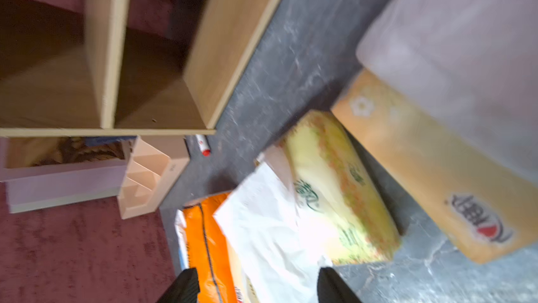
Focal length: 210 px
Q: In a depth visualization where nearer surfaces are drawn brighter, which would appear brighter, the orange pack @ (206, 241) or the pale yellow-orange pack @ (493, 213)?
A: the pale yellow-orange pack
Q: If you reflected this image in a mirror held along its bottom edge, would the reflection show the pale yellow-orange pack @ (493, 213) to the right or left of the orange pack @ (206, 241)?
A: right
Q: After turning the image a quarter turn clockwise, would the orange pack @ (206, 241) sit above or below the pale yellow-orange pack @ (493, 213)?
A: above
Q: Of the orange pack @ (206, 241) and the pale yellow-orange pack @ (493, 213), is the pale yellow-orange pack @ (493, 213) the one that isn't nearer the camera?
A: no
